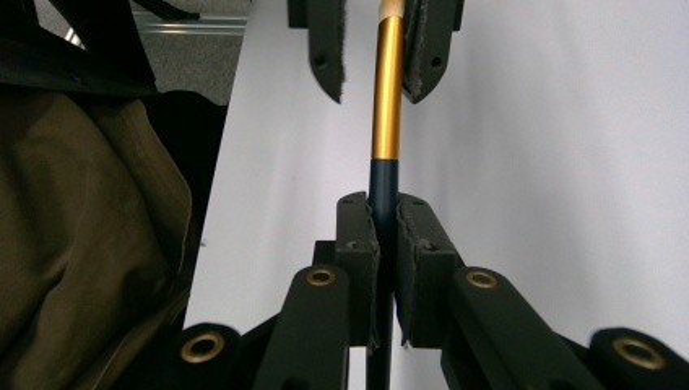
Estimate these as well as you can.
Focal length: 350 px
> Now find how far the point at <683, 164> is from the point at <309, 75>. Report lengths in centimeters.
around 21.8 cm
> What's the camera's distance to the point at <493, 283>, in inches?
around 2.7 in
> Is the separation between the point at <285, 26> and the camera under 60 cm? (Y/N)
Y
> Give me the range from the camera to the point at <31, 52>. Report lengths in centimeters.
around 27.8 cm
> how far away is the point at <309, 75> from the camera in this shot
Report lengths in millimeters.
around 222 mm
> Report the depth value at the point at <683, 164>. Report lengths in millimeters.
around 192 mm
